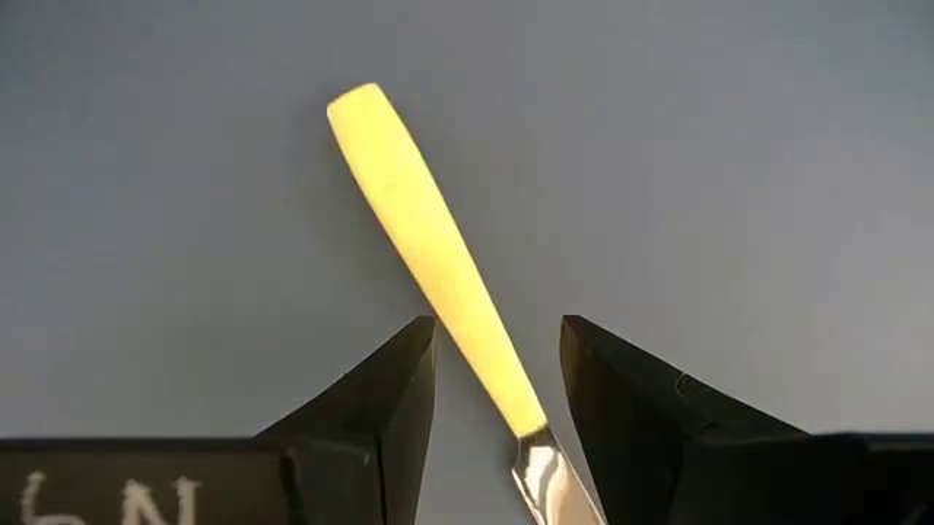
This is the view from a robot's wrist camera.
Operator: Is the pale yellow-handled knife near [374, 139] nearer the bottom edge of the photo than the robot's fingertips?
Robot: no
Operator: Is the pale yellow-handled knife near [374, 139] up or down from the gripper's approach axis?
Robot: up
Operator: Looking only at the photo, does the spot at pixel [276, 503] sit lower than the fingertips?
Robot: yes
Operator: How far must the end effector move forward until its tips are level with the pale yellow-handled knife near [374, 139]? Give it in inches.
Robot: 1.8
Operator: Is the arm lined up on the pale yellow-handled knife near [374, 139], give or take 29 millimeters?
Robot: no
